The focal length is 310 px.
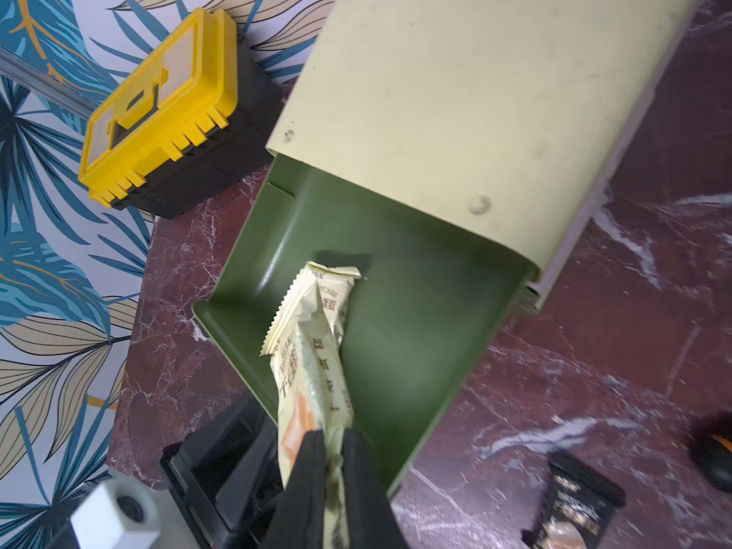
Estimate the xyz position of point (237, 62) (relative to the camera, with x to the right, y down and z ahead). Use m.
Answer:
(-0.191, -0.291, 0.431)

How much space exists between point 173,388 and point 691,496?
65.3cm

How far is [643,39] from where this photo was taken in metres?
0.138

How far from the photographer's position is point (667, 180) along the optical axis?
0.313 metres

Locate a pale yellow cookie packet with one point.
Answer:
(312, 379)

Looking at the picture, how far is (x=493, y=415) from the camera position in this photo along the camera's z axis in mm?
325

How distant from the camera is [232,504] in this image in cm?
19.2

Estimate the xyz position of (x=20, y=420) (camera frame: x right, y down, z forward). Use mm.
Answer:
(-635, 250, 497)

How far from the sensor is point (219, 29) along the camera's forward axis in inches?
16.53

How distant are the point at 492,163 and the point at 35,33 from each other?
0.794m

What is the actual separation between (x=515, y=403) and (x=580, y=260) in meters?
0.144

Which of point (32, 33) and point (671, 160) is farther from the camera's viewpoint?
point (32, 33)

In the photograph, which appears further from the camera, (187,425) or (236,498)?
(187,425)

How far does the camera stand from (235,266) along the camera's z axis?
0.852 ft

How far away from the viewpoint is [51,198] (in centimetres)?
55.6

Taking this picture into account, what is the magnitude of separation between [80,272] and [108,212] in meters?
0.144

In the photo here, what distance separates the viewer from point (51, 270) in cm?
55.0

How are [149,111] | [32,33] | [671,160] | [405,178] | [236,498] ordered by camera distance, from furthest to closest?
[32,33] → [149,111] → [671,160] → [236,498] → [405,178]
